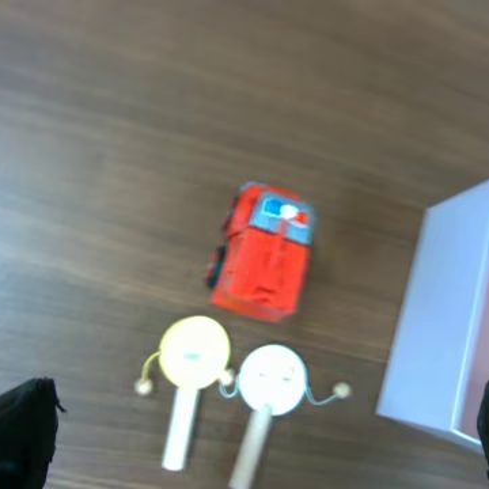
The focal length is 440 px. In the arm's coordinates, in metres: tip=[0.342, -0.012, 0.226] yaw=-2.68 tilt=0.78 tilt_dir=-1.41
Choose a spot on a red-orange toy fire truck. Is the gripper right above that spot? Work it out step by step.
Red-orange toy fire truck: pixel (257, 269)
Going straight down, the gripper lands at: (175, 379)
Error right in the image ≈ 0.041 m
Error up in the image ≈ 0.068 m
Image right, in the arm's axes = (cos(yaw), sin(yaw)) = (cos(-2.68), sin(-2.68)) = (-0.895, -0.445)
Image up, in the arm's axes = (-sin(yaw), cos(yaw)) = (0.445, -0.895)
Move = error right × image right + error up × image up = 0.041 × (-0.895, -0.445) + 0.068 × (0.445, -0.895) = (-0.006, -0.079) m
Target = tip + move = (0.342, -0.012) + (-0.006, -0.079) = (0.336, -0.091) m
Distance to move = √((-0.006)² + (-0.079)²) = 0.079 m
Lined up (within 0.02 m)? 0.079 ≥ 0.02, so no
